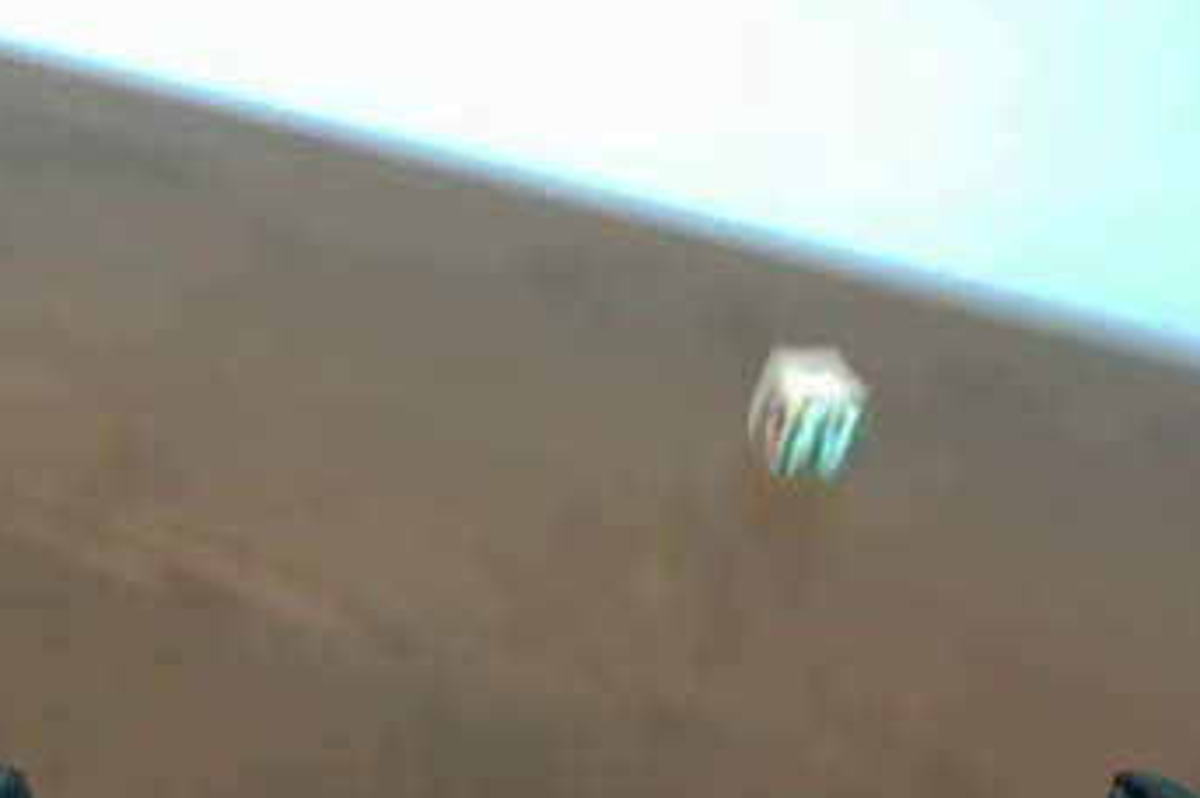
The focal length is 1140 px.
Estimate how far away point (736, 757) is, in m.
0.309
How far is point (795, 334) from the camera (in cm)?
52.7
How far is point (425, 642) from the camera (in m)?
0.321
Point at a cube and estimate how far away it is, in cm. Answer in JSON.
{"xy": [806, 411], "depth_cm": 41.7}
